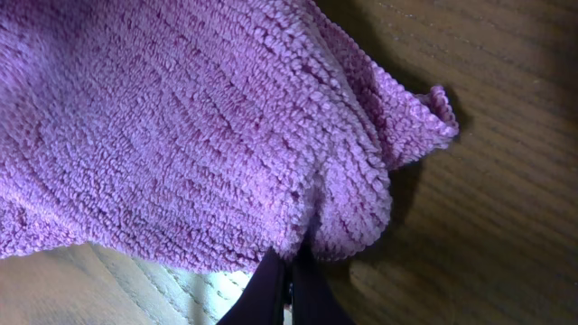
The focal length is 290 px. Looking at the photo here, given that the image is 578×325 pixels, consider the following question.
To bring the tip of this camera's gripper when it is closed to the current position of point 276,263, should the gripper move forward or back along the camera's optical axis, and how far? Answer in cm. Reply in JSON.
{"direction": "back", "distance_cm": 1.7}

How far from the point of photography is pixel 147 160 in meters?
0.106

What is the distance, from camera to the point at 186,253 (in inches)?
3.95

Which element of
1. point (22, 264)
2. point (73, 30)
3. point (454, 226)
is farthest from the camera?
point (22, 264)

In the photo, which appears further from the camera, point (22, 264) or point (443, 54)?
point (22, 264)

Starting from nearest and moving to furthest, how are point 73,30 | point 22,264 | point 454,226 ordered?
point 454,226
point 73,30
point 22,264

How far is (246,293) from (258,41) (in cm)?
7.3

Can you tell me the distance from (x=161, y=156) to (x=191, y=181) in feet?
0.051

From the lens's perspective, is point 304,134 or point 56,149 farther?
point 56,149

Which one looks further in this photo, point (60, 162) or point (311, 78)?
point (60, 162)

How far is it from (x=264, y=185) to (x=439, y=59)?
0.212 feet

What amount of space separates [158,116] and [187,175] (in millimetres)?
25

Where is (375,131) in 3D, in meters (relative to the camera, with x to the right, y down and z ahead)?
(0.026, -0.009, 0.084)

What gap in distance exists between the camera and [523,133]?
0.079m

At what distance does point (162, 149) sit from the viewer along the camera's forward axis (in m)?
0.104

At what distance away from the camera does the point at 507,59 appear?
0.081 metres

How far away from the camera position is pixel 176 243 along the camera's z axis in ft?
0.333

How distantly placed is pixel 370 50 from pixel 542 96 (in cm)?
4.8

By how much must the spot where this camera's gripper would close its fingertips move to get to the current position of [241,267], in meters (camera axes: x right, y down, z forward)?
(-0.014, 0.000, 0.001)

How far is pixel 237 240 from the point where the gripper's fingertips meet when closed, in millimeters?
18

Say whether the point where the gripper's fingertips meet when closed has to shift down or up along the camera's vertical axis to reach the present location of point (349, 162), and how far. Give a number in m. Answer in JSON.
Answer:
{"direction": "up", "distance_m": 0.034}

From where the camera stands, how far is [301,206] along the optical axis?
0.086m

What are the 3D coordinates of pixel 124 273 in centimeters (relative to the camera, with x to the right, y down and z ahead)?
(-6.7, 4.7, 12.1)

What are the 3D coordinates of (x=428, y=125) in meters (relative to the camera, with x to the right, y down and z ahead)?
(0.039, -0.010, 0.080)

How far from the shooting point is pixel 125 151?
10.9 centimetres

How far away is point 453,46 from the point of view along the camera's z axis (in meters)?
0.084

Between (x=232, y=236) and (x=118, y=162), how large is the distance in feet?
0.173
